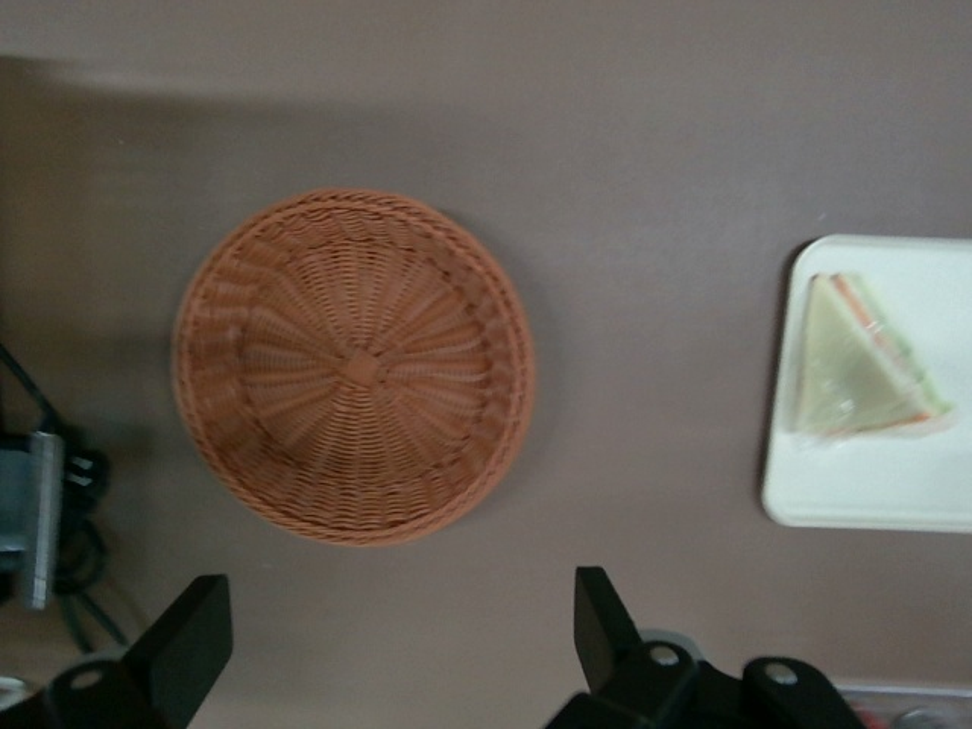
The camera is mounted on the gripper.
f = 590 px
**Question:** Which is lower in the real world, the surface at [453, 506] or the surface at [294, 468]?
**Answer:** It's the surface at [294, 468].

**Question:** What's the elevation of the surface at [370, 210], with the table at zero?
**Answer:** It's 5.6 centimetres up.

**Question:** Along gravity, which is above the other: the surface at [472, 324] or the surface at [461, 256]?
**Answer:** The surface at [461, 256] is higher.

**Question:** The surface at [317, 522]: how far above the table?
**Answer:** Its height is 4.2 centimetres.

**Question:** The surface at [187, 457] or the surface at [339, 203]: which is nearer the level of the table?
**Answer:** The surface at [187, 457] is lower.

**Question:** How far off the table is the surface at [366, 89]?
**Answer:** It's 0.0 centimetres up.

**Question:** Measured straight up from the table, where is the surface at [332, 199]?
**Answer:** It's 5.6 centimetres up.

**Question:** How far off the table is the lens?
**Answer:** It's 52.6 centimetres up.

